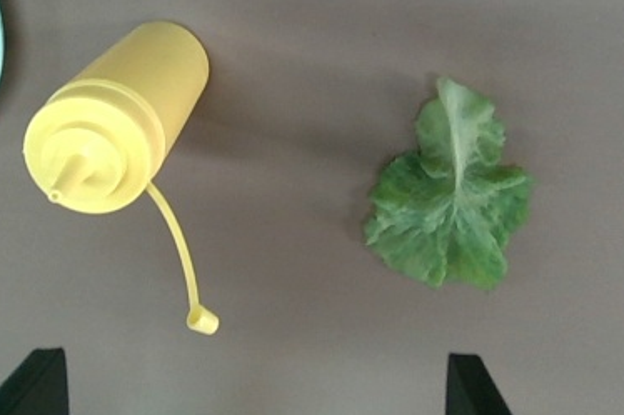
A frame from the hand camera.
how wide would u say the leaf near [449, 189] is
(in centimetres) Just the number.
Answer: 10.8
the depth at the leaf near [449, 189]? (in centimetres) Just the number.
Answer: 46.3
